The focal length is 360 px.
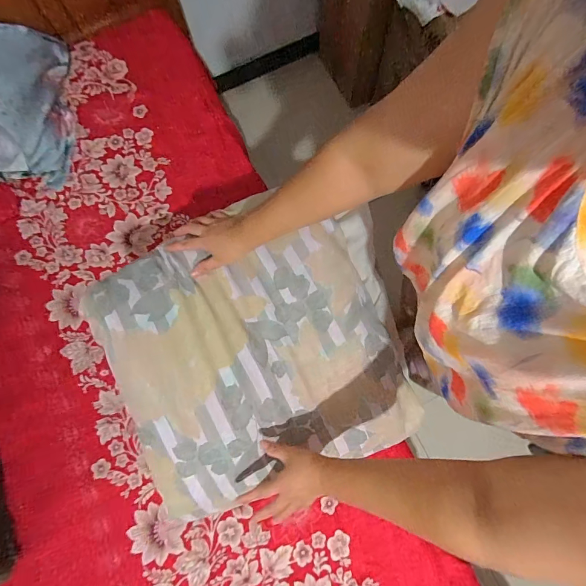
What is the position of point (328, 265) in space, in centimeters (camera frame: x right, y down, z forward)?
(6.2, -4.8, 62.3)

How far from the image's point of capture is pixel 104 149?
99.3cm

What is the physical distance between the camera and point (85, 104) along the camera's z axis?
101.0 cm

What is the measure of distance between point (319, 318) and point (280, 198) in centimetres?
22.1

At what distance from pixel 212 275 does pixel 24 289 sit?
2.091ft

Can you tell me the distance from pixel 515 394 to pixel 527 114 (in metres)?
0.206

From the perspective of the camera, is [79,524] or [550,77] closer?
[550,77]

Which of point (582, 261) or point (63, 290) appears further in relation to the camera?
point (63, 290)

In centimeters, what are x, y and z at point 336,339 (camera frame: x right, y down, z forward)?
(7.5, 8.0, 61.9)

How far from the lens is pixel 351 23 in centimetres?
107.8

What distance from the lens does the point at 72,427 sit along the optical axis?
2.762 feet

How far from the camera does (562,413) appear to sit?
250 millimetres

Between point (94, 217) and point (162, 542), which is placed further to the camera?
point (94, 217)

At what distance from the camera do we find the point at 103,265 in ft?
3.058

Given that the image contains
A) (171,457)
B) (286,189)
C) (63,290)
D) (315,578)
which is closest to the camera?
(286,189)

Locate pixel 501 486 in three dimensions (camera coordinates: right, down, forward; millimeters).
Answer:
(212, 196, 362)

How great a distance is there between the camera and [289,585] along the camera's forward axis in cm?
75.6

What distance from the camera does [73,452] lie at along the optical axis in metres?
0.826

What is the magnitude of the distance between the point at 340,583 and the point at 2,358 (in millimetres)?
908

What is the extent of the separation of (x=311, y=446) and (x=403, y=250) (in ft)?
1.246

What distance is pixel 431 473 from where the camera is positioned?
41.4cm

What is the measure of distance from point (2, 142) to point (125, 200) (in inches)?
11.93

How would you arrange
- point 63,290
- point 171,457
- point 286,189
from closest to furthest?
point 286,189, point 171,457, point 63,290
